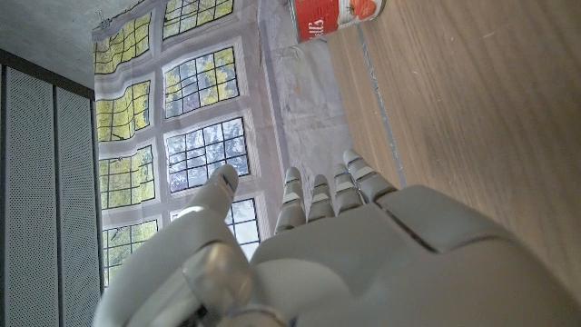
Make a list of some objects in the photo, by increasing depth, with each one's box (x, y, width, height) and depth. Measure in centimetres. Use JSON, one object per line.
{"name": "window print curtain", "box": [93, 0, 257, 285], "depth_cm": 67.5}
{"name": "grey perforated panel", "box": [56, 89, 44, 237], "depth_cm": 115.4}

